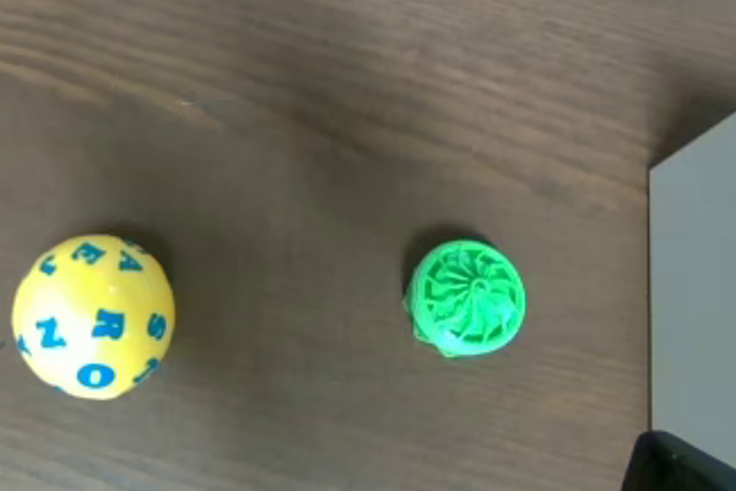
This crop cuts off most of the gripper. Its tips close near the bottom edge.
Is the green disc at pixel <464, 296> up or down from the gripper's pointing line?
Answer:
down
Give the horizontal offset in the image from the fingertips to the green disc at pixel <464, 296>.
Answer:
9.0 cm right
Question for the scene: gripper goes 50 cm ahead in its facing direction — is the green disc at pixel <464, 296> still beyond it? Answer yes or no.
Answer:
no
